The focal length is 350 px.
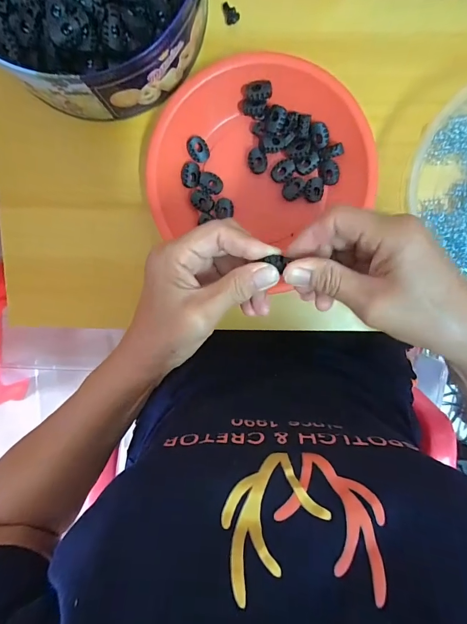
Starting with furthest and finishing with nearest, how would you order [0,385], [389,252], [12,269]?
1. [0,385]
2. [12,269]
3. [389,252]

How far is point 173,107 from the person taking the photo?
0.297 meters

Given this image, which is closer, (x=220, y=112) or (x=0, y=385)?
(x=220, y=112)

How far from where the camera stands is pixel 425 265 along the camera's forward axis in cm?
20.0

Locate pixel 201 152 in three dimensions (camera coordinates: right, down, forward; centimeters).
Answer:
(-2.9, -14.5, 31.6)

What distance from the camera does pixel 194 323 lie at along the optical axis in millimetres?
232

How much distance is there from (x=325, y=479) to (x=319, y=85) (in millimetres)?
304

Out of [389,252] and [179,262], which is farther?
[179,262]

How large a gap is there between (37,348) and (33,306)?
1.936 feet

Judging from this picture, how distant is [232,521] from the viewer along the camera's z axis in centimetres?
18.5

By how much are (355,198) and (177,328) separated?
0.201 metres

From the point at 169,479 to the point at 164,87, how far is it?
12.02 inches

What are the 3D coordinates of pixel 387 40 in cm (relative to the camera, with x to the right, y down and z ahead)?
(14.2, -25.1, 31.9)

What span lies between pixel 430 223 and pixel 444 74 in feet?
0.450

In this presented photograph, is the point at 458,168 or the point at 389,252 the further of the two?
the point at 458,168

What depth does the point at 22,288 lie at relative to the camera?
370mm

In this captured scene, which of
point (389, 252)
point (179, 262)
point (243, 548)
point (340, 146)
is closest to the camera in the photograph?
point (243, 548)

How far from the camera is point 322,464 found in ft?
0.684

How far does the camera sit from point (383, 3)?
304 millimetres

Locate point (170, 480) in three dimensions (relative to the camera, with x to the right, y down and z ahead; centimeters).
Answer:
(-3.7, 9.9, 21.1)

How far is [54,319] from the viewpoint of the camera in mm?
412

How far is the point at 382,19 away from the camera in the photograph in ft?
1.019

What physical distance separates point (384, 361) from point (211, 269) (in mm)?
270
